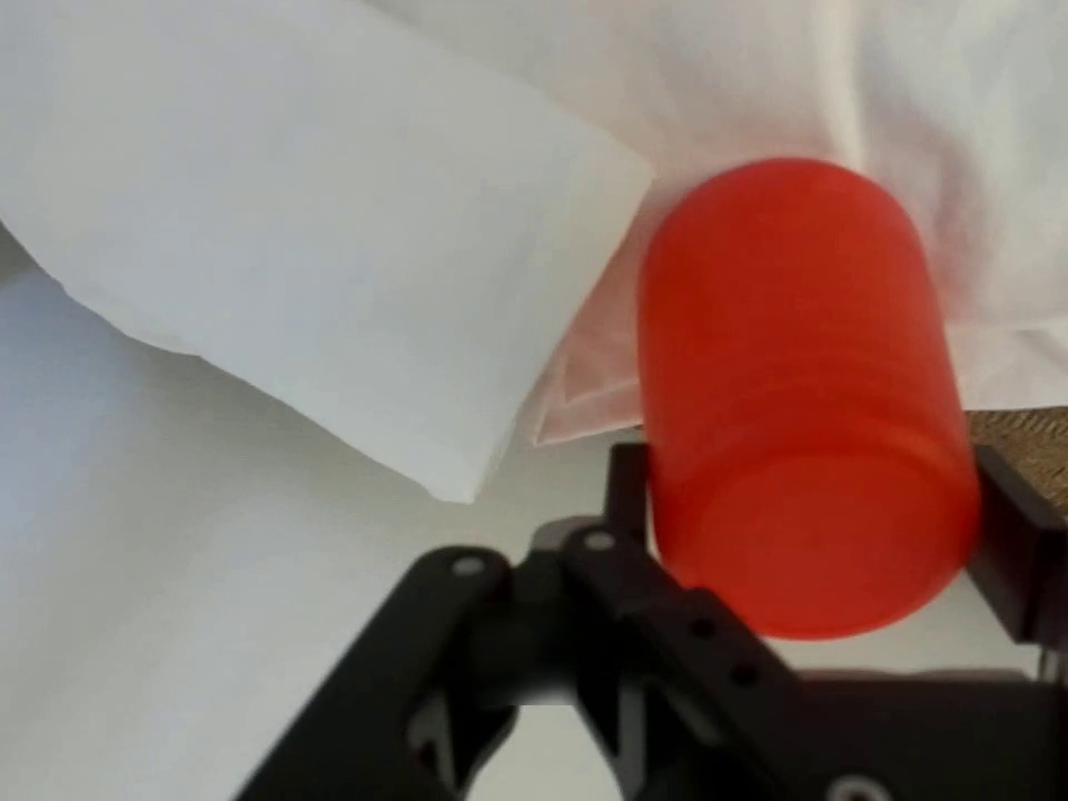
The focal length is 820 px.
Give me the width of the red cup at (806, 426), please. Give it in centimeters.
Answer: 6.1
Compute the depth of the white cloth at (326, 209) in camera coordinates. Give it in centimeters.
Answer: 16.5
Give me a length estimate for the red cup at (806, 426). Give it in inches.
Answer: 4.1
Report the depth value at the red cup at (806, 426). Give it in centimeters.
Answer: 14.1
